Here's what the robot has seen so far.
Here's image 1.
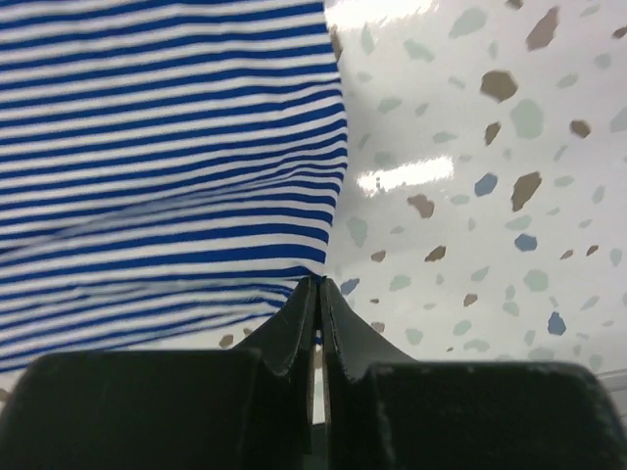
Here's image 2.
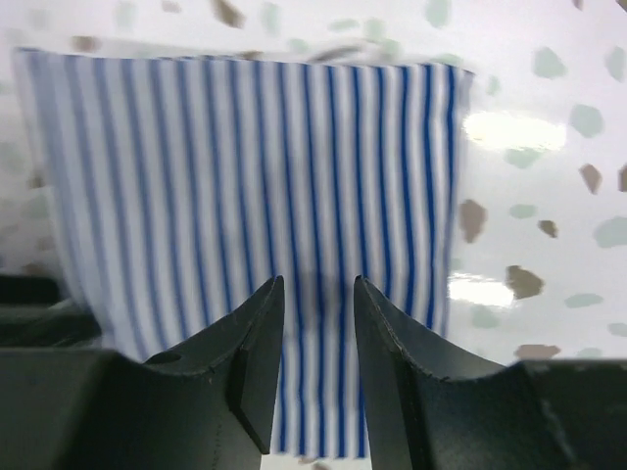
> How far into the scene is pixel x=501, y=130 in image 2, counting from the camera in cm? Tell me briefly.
About 17.2 cm.
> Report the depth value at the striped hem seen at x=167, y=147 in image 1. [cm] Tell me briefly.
I'd say 22.5 cm.
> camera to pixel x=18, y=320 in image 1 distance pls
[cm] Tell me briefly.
It's about 26.4 cm away.
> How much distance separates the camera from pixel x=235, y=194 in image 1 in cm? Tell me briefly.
Around 23.8 cm.
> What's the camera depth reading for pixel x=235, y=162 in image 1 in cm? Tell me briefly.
Looks like 22.7 cm.
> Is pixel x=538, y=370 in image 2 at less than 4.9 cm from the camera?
yes
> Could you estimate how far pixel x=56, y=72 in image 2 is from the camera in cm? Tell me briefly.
I'd estimate 17.2 cm.
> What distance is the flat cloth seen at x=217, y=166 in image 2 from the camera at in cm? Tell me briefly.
Somewhere near 17.8 cm.
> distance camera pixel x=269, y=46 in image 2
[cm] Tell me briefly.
Depth: 17.4 cm.
